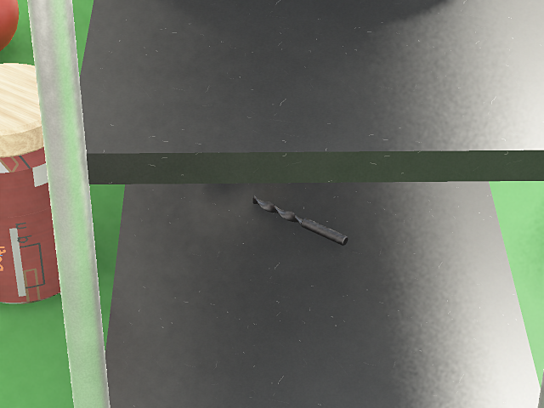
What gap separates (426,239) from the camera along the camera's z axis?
0.683 m

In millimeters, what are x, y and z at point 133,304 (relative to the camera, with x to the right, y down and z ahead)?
(-65, 47, 642)

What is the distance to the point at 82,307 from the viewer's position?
52.2cm

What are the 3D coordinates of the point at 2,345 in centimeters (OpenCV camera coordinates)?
(-12.5, 6.6, 63.9)

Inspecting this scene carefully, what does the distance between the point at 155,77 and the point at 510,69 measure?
138 millimetres

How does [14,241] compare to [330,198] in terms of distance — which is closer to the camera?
[14,241]

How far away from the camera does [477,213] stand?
2.297ft

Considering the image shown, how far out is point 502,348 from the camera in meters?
0.619

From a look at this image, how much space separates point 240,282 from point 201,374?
6.5cm

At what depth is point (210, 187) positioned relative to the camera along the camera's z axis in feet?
2.355

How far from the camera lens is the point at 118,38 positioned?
55.5 cm

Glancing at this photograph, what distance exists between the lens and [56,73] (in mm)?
461

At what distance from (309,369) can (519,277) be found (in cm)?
13.3

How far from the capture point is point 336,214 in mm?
699

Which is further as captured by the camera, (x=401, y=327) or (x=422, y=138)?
(x=401, y=327)

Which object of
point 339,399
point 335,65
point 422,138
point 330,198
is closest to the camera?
point 422,138

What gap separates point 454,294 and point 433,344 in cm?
3.7

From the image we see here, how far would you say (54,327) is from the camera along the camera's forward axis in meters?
0.649

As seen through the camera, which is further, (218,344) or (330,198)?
(330,198)

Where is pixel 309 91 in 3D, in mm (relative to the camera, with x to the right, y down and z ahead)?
(14, -43, 523)

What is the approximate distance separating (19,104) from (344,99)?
172mm

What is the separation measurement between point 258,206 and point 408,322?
0.372 feet

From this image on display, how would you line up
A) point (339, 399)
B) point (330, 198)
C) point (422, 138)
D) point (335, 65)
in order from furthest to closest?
1. point (330, 198)
2. point (339, 399)
3. point (335, 65)
4. point (422, 138)
